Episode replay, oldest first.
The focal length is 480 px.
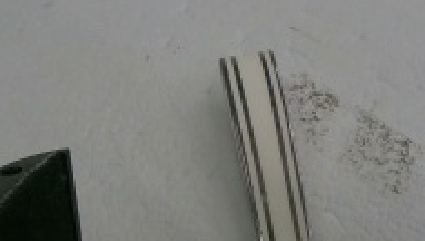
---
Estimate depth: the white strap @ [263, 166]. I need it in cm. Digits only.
14
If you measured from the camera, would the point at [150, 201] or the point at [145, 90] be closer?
point at [150, 201]
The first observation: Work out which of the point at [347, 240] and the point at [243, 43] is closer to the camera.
point at [347, 240]
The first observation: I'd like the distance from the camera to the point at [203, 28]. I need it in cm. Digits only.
19
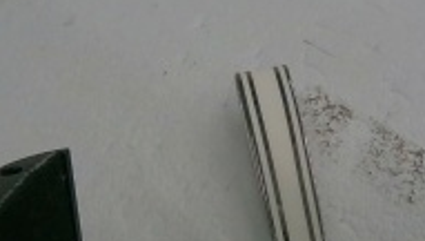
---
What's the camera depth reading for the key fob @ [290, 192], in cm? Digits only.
14
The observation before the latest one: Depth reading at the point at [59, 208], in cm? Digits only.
9
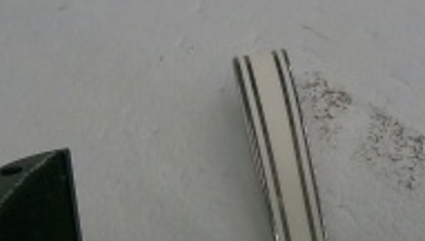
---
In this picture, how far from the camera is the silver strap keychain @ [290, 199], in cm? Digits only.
13
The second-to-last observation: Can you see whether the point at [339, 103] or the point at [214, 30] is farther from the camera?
point at [214, 30]
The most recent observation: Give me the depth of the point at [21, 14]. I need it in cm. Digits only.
20
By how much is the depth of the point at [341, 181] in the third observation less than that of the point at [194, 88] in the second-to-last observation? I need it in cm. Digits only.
3
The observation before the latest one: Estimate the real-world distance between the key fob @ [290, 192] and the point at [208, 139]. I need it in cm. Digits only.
4
